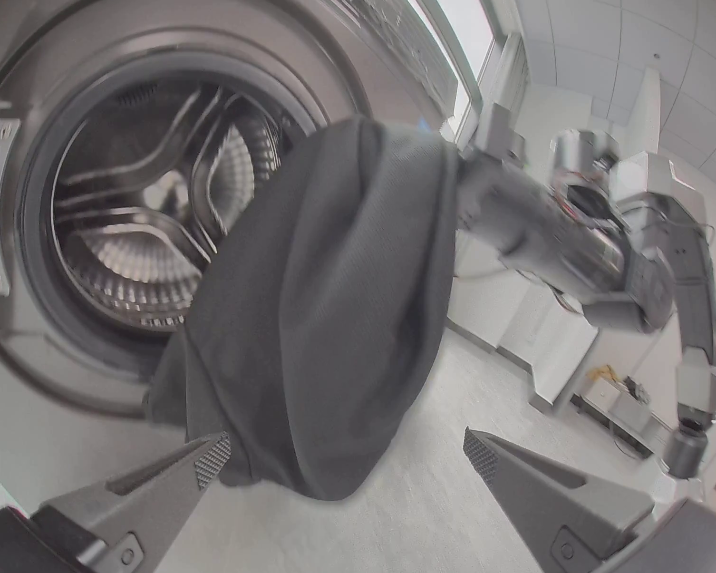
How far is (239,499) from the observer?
337 mm

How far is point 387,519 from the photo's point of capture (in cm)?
41.1

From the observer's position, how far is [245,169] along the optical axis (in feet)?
1.512

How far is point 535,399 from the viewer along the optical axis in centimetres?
138.5

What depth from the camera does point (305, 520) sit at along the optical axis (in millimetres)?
349

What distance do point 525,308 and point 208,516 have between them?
2.662 m

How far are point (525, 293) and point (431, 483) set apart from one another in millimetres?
2171

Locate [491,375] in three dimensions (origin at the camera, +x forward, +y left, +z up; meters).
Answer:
(1.636, -1.001, -0.641)

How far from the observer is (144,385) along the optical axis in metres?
0.198

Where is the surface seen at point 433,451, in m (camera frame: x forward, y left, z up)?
(0.691, -0.259, -0.536)

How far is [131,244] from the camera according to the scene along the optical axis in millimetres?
346

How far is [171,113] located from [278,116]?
29.3 centimetres

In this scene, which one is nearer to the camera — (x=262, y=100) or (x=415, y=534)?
(x=262, y=100)

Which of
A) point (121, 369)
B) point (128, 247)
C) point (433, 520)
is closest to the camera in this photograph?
point (121, 369)

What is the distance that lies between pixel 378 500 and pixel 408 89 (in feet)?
2.560

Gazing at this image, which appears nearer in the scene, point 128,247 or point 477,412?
point 128,247

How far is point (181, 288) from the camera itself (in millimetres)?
445

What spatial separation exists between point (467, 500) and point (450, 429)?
1.092ft

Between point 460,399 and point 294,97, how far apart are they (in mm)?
1324

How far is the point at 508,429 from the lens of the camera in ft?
3.294

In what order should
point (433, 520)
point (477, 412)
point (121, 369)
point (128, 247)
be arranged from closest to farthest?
1. point (121, 369)
2. point (128, 247)
3. point (433, 520)
4. point (477, 412)

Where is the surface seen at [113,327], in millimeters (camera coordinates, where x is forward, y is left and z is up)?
(198, 274, -40)

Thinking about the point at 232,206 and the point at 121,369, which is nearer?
the point at 121,369
